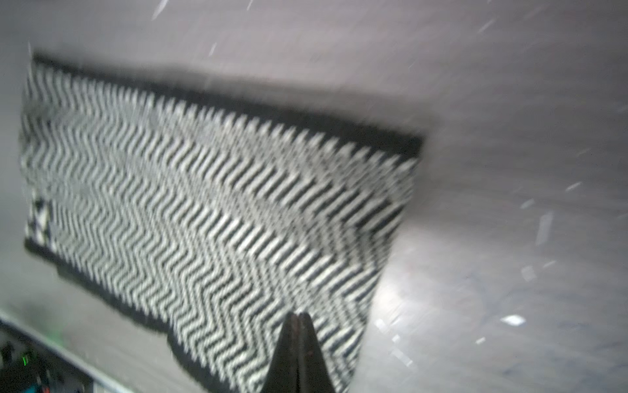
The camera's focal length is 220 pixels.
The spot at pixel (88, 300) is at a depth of 0.275 meters.
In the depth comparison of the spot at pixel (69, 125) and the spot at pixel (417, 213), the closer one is the spot at pixel (417, 213).
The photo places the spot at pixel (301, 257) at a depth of 0.171 meters.
